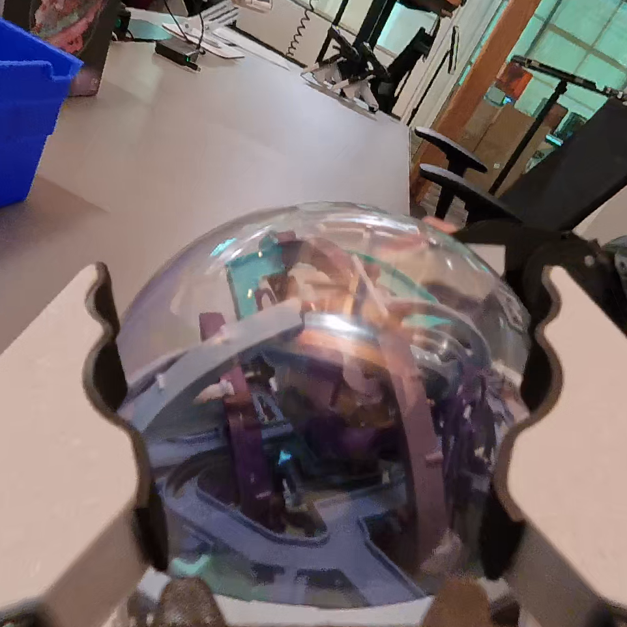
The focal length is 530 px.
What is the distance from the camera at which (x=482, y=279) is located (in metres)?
0.16

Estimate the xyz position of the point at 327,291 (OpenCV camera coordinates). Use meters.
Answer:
(0.004, -0.006, 0.147)

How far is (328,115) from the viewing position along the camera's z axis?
4.223 feet

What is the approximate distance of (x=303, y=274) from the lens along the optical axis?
0.15 meters

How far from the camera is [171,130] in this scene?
25.25 inches

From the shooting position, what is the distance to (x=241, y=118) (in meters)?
0.84

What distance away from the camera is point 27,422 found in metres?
0.08

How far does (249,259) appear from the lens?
0.16 metres

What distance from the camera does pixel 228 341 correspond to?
0.456ft

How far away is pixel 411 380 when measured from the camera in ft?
0.45
